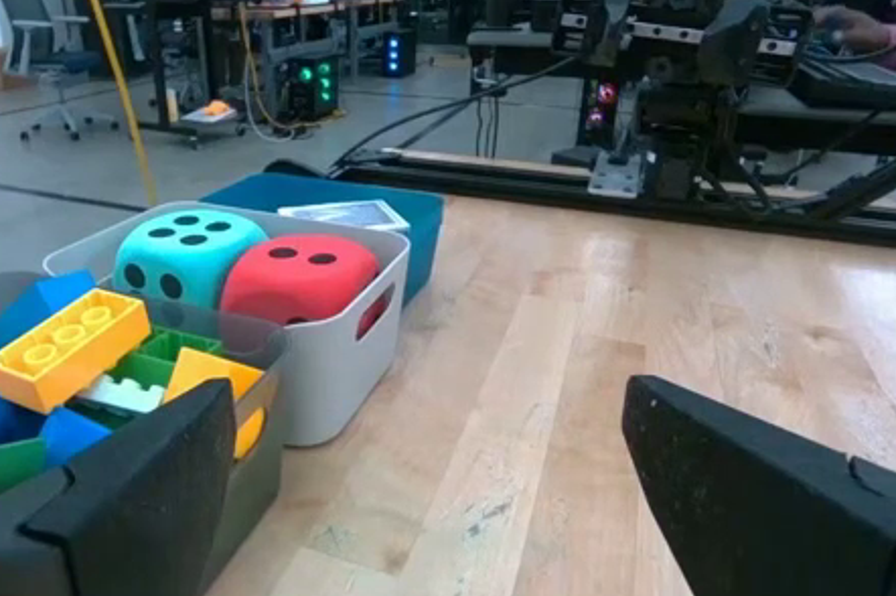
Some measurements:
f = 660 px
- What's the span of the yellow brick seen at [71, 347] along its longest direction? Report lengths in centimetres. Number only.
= 7.0
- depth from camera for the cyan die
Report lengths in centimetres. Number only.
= 39.8
